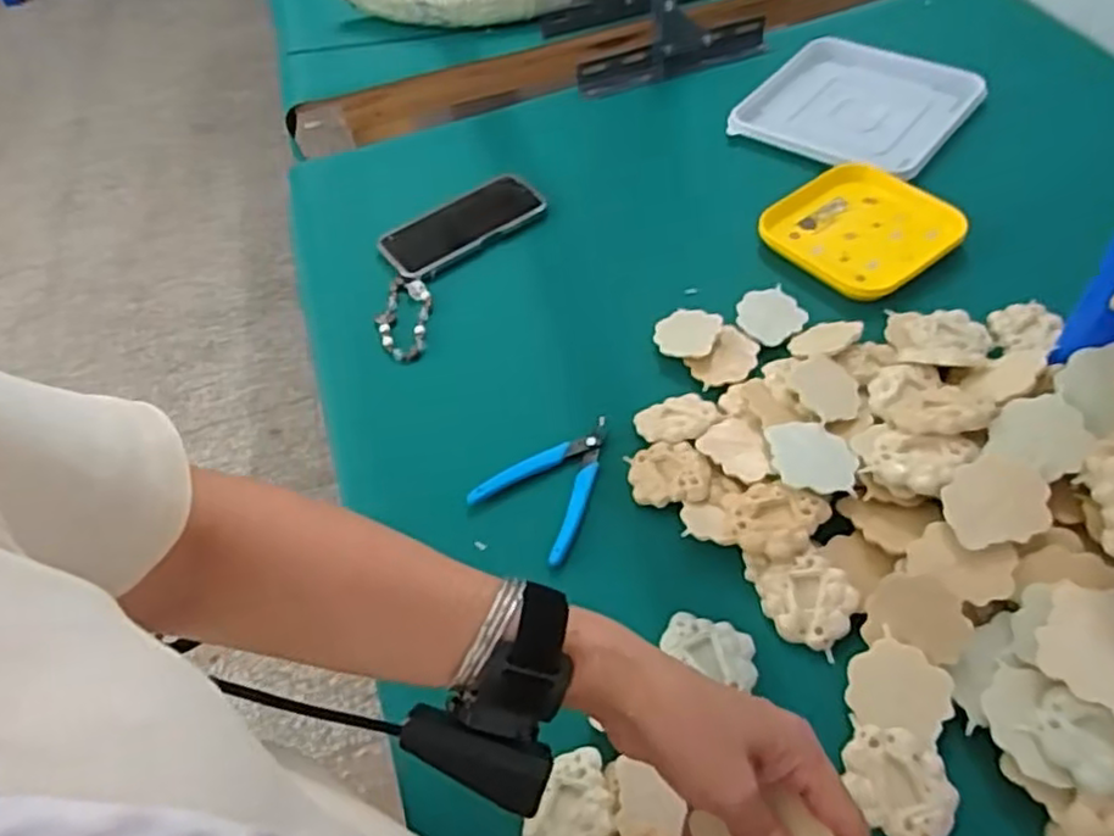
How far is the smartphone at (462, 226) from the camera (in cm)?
81.6
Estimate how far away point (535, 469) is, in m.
0.604
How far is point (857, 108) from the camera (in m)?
0.852
